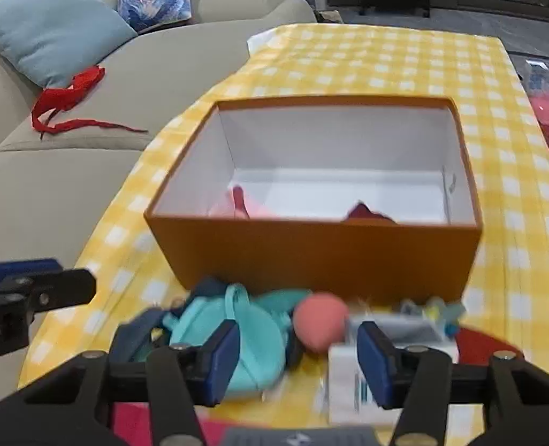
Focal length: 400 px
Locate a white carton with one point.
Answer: (x=344, y=383)
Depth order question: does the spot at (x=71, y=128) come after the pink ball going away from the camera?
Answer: Yep
